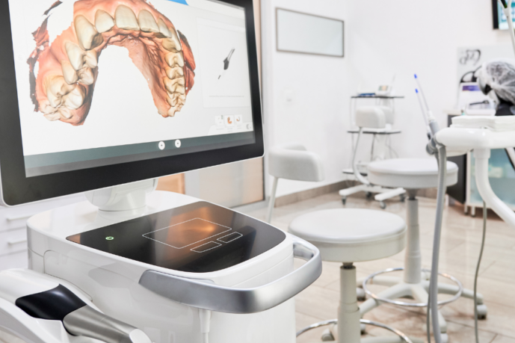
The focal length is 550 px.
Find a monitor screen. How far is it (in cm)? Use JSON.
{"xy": [119, 66], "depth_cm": 86.3}
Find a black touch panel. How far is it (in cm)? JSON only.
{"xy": [186, 238], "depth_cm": 85.9}
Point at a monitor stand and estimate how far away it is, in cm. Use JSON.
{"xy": [122, 196], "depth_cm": 93.6}
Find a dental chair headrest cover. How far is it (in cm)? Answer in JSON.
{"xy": [507, 81], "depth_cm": 196.8}
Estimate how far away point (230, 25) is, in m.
1.081
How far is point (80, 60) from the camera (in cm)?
80.9
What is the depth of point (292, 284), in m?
0.764
